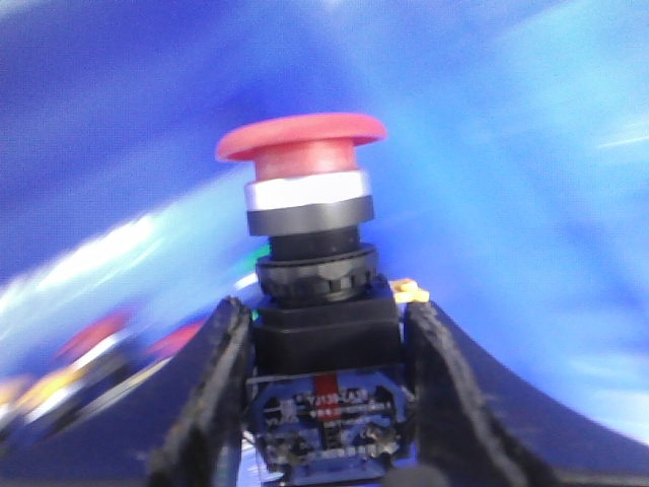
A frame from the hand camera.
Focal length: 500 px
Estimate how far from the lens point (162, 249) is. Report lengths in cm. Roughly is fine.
Looks like 36 centimeters.

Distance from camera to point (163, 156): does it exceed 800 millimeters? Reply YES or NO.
NO

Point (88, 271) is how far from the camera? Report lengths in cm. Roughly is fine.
Approximately 36 centimeters.

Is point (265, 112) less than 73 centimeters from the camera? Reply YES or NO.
YES

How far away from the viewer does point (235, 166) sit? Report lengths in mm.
The depth is 390 millimeters.

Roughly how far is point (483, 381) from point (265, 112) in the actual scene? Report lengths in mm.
approx 266 millimeters

